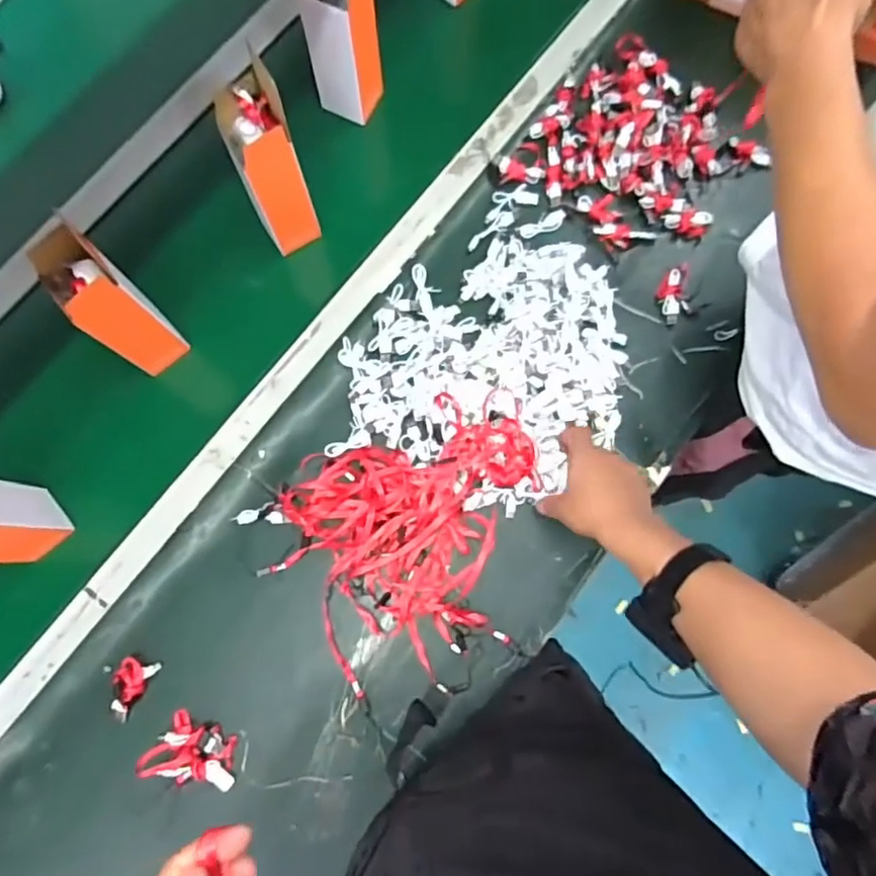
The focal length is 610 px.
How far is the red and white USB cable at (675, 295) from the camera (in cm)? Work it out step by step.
Edges: (669, 269), (675, 323)
Actual span ≈ 6.7 cm
Apparent span = √((675 - 669)² + (323 - 269)²) = 54 px
Depth = focal length · actual span / apparent span = 610 · 6.7 / 54 = 75.7 cm
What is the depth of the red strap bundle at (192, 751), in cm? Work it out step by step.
Edges: (136, 761), (235, 779)
Actual span ≈ 10.7 cm
Apparent span = √((235 - 136)² + (779 - 761)²) = 101 px
Depth = focal length · actual span / apparent span = 610 · 10.7 / 101 = 64.6 cm
